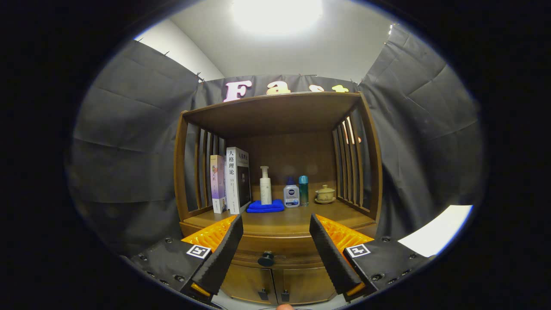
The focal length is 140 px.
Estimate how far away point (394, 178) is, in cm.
74.6
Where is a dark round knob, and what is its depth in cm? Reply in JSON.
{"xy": [267, 259], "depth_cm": 25.4}
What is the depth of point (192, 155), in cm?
90.2
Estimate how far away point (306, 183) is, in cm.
52.7
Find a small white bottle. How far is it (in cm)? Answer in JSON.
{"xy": [264, 180], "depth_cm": 53.6}
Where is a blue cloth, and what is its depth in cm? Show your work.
Position in the image: (257, 208)
Edges: (248, 207), (283, 205)
Span in the image = √((283 − 248)² + (207 − 205)²) = 35 px
Physical span ≈ 12.4 cm
Distance from the camera = focal length × physical span ÷ span in the image = 140 × 12.4 ÷ 35 = 49.6 cm
